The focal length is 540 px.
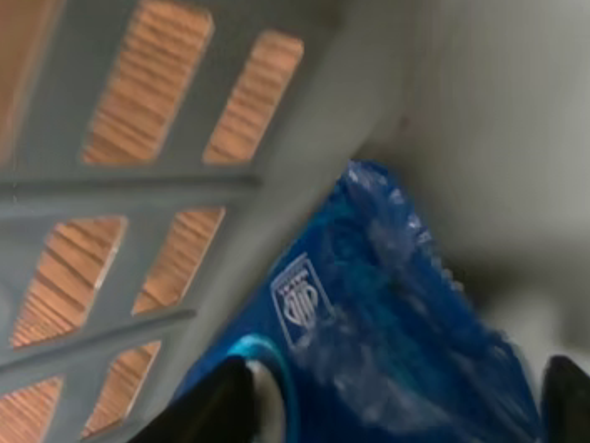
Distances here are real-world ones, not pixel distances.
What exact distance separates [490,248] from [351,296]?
0.120 feet

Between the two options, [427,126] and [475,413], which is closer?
[475,413]

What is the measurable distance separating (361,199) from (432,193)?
0.02m

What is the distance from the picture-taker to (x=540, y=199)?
0.342ft

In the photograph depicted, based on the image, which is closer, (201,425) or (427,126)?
(201,425)

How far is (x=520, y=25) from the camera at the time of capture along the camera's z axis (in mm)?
101

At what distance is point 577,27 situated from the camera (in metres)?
0.10

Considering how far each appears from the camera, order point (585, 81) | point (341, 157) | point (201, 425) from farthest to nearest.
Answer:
point (341, 157) → point (585, 81) → point (201, 425)

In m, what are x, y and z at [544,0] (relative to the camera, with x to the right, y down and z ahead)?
(0.049, -0.043, 0.098)

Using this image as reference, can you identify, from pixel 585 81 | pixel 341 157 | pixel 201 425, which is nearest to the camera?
pixel 201 425

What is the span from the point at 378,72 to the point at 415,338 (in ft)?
0.19

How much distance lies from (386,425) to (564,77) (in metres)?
0.07

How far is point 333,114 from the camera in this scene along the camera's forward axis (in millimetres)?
118

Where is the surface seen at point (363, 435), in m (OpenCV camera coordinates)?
(0.011, 0.034, 0.087)

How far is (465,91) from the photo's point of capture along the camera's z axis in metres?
0.11

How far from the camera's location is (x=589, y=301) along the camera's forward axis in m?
0.10

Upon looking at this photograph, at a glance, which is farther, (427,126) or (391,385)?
(427,126)

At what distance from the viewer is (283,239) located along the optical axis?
5.09 inches

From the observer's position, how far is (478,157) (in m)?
0.11

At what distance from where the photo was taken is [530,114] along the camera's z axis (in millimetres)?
103

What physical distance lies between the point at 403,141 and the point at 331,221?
0.03 metres

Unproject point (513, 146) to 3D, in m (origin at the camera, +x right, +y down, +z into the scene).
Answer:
(0.045, -0.015, 0.105)
